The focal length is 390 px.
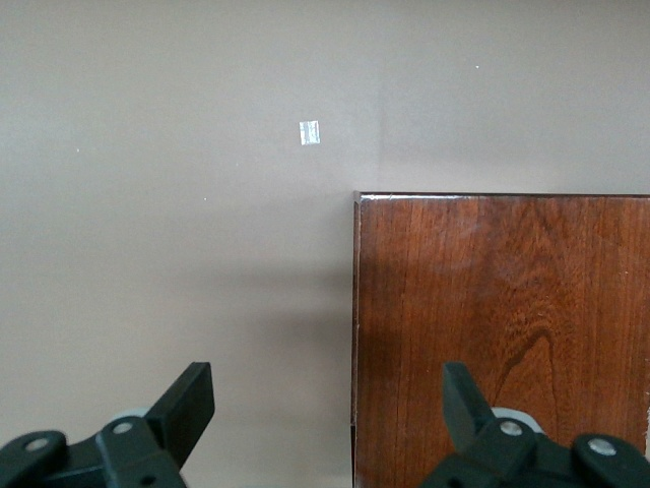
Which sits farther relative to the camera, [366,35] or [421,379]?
[366,35]

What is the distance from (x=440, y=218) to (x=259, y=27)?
1.187 ft

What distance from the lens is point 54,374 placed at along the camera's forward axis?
0.576m

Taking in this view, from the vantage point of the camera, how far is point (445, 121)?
51.0 cm

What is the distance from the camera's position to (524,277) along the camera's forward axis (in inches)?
12.78

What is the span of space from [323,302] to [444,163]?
0.248 metres

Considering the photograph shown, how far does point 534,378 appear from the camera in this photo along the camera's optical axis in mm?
337

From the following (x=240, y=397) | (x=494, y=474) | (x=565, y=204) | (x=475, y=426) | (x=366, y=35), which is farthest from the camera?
(x=240, y=397)

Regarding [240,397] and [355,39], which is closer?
[355,39]

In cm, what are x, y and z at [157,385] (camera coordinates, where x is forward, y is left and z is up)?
(57.2, 24.9, -20.1)

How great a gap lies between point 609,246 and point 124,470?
36.4 cm

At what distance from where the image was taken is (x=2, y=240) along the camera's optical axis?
1.806 ft

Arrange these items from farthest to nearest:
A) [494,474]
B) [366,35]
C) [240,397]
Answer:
1. [240,397]
2. [366,35]
3. [494,474]

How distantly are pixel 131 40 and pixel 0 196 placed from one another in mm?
283

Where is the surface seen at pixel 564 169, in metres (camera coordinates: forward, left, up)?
(0.514, -0.310, 0.104)

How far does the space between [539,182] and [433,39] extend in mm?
232

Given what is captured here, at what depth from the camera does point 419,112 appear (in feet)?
1.670

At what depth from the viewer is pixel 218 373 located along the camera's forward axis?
565 millimetres

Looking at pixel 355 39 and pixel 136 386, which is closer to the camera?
pixel 355 39

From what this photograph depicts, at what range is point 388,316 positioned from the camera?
13.12 inches

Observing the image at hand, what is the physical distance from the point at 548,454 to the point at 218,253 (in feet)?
1.611

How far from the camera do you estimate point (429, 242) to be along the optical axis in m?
0.323

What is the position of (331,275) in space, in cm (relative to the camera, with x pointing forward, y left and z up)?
(54.3, -0.5, -3.6)
